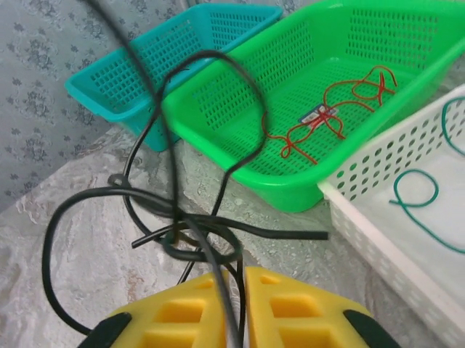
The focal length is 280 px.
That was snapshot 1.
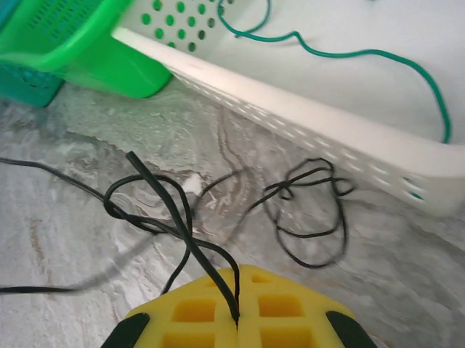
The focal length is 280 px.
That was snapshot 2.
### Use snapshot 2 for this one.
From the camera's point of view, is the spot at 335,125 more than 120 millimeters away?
No.

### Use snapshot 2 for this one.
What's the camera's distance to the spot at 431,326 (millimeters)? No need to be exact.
121 millimeters.

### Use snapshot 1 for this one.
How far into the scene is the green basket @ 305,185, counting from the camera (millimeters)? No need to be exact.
The camera is 232 millimeters from the green basket @ 305,185.

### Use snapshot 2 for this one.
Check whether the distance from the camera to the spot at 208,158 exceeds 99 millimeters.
Yes.

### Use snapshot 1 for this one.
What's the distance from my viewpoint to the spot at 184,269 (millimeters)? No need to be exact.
Roughly 317 millimeters.

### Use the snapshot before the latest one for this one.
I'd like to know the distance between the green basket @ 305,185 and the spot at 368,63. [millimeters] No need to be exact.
~344 millimeters

